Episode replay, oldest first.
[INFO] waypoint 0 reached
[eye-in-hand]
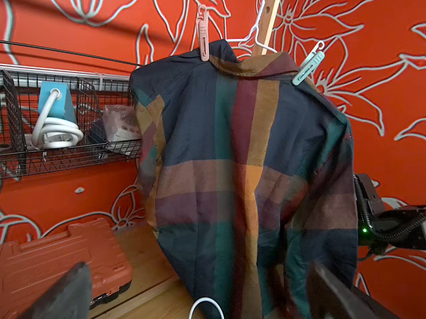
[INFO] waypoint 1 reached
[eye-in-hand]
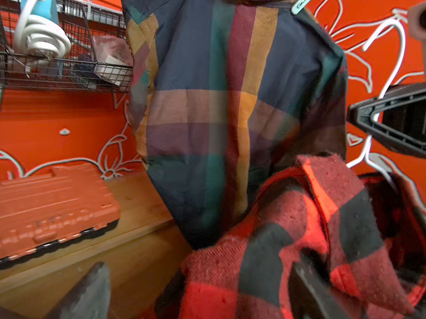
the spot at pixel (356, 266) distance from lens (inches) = 7
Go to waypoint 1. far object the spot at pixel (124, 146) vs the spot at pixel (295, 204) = spot at pixel (124, 146)
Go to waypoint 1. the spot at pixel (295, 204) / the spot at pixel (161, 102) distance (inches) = 10
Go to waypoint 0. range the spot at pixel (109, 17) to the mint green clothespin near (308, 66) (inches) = 16
